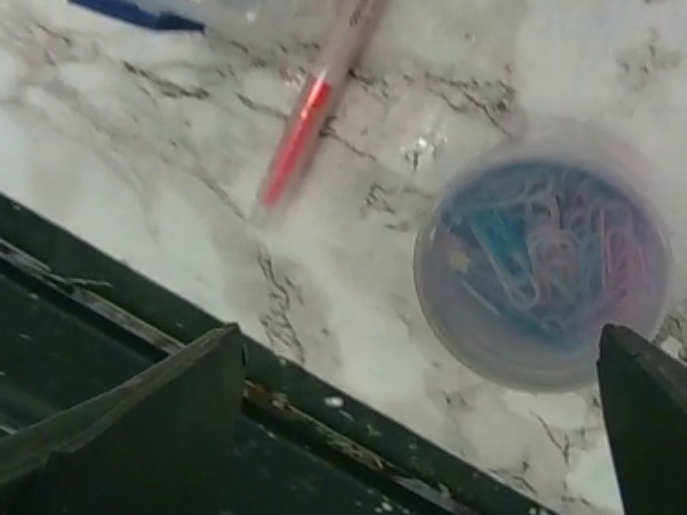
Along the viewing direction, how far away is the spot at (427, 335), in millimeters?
Around 236 mm.
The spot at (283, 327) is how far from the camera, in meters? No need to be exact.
Around 0.25 m.
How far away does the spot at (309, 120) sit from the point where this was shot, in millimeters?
Around 220 mm.
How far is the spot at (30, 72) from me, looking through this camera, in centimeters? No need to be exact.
Around 26 cm.
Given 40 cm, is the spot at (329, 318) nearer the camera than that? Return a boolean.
True
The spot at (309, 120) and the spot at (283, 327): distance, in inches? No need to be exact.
Around 3 in.
